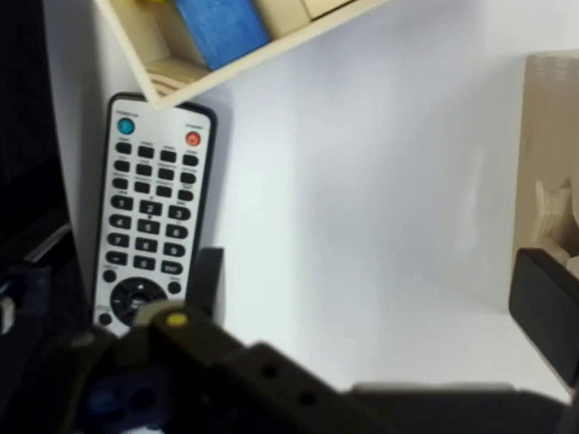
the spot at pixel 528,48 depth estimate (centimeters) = 25.1
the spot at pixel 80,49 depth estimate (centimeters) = 25.0
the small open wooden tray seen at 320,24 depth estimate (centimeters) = 19.4
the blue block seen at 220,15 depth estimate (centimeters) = 22.9
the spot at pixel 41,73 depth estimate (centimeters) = 100.7
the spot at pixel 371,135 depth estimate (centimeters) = 26.5
